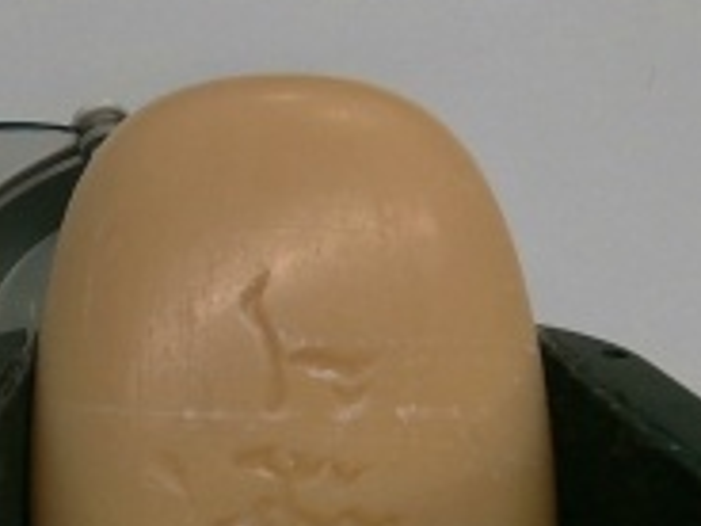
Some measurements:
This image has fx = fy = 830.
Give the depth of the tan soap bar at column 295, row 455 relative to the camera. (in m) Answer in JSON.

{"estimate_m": 0.070}

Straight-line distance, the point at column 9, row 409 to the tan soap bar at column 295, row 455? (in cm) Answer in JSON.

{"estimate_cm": 2.8}

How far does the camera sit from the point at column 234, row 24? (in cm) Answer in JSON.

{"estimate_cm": 22.4}

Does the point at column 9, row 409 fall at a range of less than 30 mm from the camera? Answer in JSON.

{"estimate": false}

